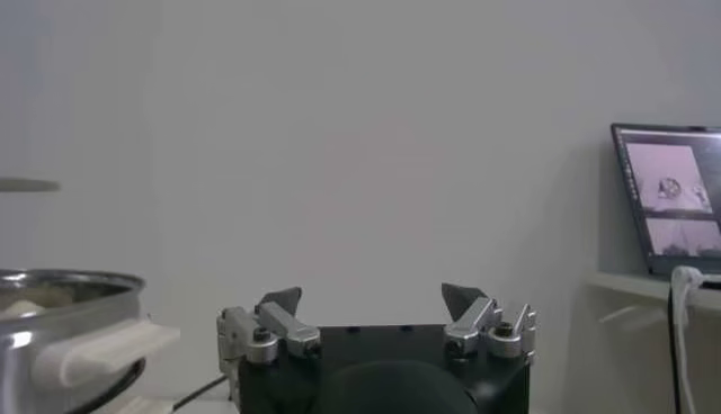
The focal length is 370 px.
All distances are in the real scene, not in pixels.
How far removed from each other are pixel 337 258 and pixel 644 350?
1.695 ft

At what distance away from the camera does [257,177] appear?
1.969ft

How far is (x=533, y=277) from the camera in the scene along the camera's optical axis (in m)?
0.615

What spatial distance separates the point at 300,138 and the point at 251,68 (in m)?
0.142

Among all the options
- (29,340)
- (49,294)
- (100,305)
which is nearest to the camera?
(29,340)

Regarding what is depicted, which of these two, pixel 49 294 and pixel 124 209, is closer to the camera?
pixel 49 294

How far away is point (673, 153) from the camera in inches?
23.76

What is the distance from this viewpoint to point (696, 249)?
0.549 m

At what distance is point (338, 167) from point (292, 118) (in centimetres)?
11.0

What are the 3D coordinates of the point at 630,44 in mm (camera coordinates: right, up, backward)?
(468, 297, -643)

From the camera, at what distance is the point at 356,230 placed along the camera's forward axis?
605 mm

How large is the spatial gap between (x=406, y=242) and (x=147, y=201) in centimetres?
42.1

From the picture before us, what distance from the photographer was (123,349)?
9.50 inches

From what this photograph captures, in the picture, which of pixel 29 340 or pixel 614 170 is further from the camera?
pixel 614 170

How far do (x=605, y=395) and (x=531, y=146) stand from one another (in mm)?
430

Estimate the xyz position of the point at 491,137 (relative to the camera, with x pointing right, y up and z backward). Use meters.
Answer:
(0.216, 0.128, -0.623)

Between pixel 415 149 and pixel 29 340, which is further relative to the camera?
pixel 415 149

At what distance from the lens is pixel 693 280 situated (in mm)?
415

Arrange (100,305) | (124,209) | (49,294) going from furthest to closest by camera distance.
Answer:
(124,209)
(49,294)
(100,305)

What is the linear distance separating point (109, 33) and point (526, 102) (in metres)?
0.700

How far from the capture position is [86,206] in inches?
23.01

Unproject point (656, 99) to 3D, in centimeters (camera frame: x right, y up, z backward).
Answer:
(51.2, 20.0, -64.1)

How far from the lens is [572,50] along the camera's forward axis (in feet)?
2.087
